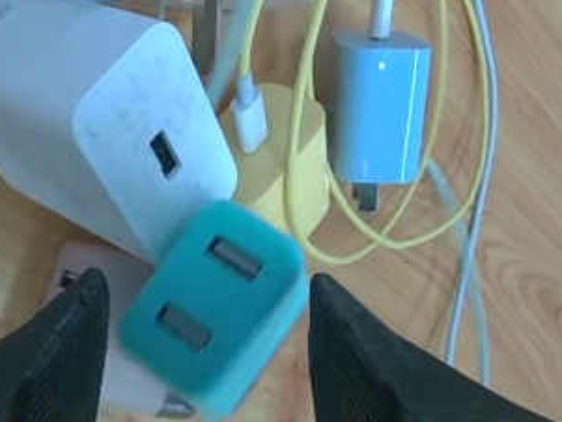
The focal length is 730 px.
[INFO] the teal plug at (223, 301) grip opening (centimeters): 3.1
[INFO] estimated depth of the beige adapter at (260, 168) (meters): 0.194
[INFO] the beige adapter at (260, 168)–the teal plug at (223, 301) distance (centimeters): 5.2
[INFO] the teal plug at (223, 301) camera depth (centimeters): 15.3
